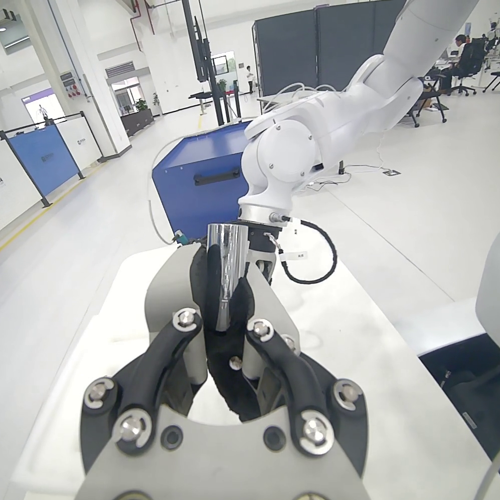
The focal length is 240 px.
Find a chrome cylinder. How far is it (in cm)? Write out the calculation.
Location: (225, 239)
Endpoints: (227, 223), (227, 328)
Apparent size = 328 - 223 = 105 px
Actual size ≈ 4.9 cm
Distance = focal length · actual size / apparent size = 240 · 4.9 / 105 = 11.2 cm
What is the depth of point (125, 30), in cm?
534.8
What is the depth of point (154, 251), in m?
0.777
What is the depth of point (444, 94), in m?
4.230
